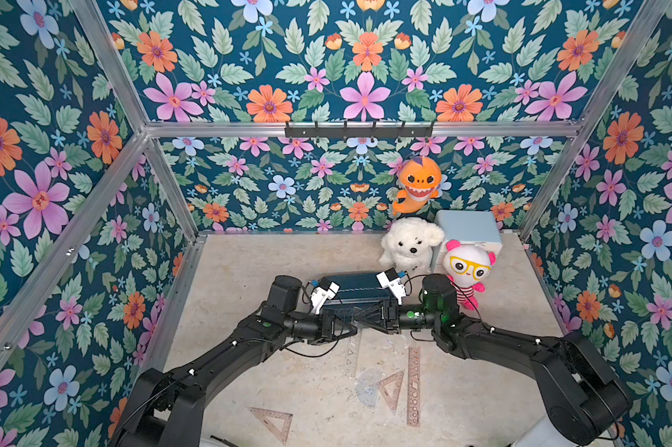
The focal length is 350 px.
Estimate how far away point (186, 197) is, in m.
1.149
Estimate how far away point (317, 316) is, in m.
0.753
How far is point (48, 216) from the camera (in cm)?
67.6
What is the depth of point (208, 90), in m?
0.884
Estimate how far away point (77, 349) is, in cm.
76.0
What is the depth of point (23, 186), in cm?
62.3
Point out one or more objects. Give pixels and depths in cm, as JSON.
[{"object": "brown triangle ruler", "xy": [262, 415], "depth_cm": 84.0}, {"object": "orange plush monster", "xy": [420, 177], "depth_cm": 98.7}]
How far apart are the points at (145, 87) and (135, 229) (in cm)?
36.9
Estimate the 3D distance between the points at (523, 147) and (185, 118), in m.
0.959
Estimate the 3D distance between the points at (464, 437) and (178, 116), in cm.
109.7
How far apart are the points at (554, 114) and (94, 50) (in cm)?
114.4
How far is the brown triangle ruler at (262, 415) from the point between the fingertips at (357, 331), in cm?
31.3
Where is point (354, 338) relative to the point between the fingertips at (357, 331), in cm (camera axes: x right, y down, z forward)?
-0.5, 1.6, 0.0
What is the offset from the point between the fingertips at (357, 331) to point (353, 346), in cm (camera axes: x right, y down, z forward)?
-0.9, 3.2, -1.2
